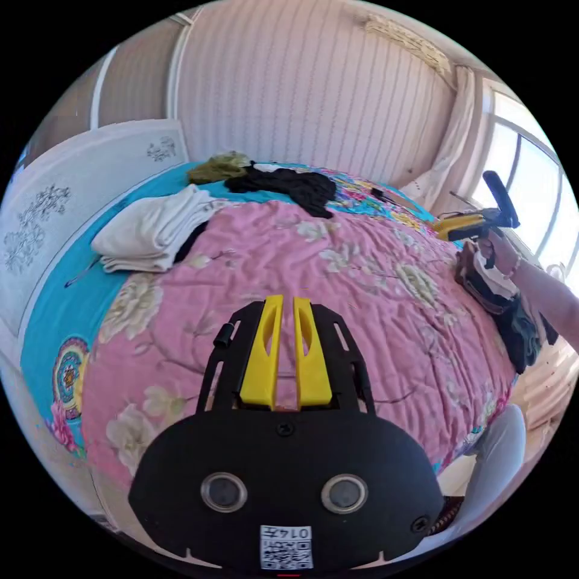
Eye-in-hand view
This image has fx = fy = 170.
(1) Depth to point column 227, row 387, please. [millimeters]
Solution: The camera sees point column 227, row 387 at a depth of 62 mm.
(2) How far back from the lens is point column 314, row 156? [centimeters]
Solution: In camera coordinates, point column 314, row 156 has a depth of 138.0 cm.
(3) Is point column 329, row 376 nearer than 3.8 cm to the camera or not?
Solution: No
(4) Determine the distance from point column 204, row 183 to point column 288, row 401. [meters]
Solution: The actual distance between point column 204, row 183 and point column 288, row 401 is close to 1.110 m.
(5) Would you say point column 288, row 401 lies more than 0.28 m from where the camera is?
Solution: No
